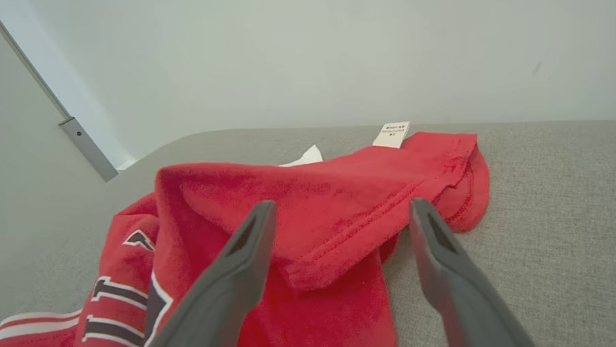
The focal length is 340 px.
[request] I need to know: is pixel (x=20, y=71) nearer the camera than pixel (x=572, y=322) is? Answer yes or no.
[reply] no
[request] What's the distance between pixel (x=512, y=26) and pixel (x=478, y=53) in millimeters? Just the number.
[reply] 49
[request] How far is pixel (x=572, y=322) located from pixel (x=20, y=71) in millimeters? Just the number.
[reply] 1238
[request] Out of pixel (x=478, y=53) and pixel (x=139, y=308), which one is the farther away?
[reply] pixel (x=478, y=53)
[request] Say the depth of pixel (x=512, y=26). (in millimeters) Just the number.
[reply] 384
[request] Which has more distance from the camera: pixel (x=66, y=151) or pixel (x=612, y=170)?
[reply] pixel (x=66, y=151)
